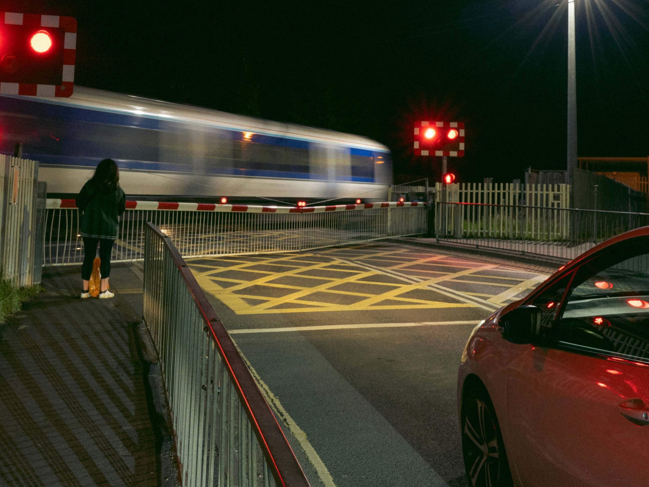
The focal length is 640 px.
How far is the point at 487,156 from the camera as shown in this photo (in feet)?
149

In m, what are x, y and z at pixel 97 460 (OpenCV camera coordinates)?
(-1.24, 1.19, 3.44)

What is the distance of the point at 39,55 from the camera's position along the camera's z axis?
6881 millimetres

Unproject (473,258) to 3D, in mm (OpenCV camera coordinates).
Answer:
(3296, 328, 14274)

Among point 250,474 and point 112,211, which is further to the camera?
point 112,211

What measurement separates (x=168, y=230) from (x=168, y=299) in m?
8.06

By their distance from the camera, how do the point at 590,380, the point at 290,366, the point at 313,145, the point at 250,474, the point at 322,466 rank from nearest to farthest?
the point at 250,474 → the point at 590,380 → the point at 322,466 → the point at 290,366 → the point at 313,145

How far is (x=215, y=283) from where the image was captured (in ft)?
32.5

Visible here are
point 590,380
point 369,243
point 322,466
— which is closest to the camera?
point 590,380

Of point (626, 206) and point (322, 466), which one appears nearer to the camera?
point (322, 466)

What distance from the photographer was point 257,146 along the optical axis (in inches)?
843

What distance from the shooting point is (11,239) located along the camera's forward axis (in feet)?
24.8

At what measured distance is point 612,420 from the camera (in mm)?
2229

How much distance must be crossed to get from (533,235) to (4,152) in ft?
42.7

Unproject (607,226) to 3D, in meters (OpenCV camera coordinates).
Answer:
(5.64, -0.35, 12.94)

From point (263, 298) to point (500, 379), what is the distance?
5.94 meters

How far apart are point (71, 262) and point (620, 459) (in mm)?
10516

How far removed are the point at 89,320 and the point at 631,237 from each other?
573cm

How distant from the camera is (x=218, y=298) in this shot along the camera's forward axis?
866 centimetres

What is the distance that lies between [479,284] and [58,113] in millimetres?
11699

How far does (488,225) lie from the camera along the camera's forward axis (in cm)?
1704

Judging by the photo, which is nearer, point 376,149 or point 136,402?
point 136,402

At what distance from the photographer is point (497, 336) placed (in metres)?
3.22
